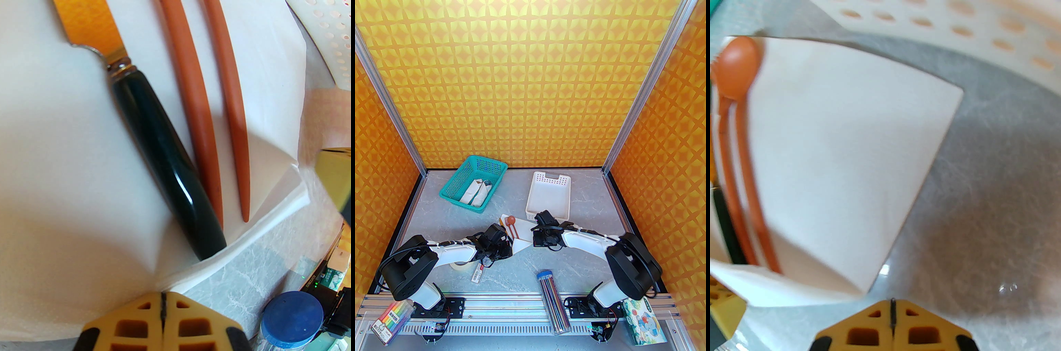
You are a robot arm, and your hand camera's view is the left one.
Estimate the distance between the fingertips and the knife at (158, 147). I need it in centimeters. 6.3
